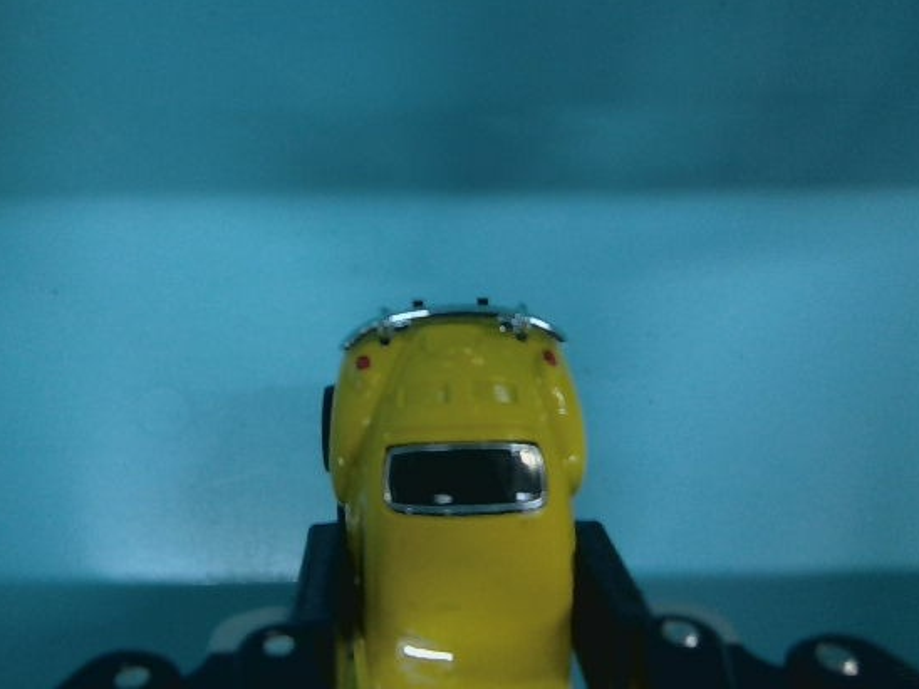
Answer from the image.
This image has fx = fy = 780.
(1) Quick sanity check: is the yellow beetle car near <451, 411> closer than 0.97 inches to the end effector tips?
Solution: no
